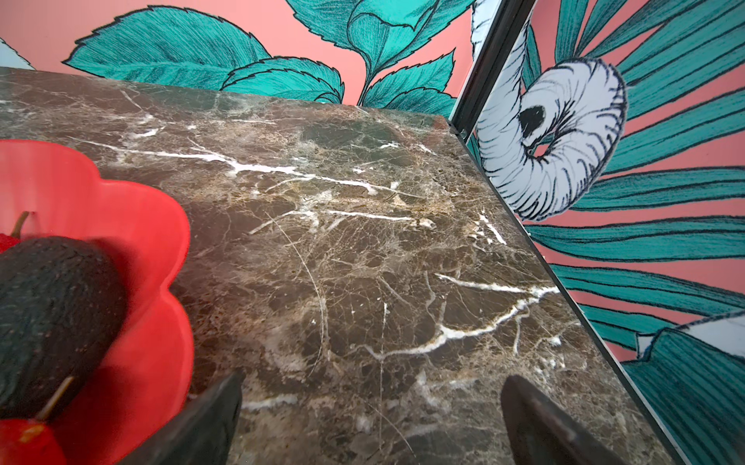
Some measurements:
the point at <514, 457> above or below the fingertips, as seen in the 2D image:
below
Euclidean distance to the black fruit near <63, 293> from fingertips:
137 mm
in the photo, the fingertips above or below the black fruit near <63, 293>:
below
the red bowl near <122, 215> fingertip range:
168 mm
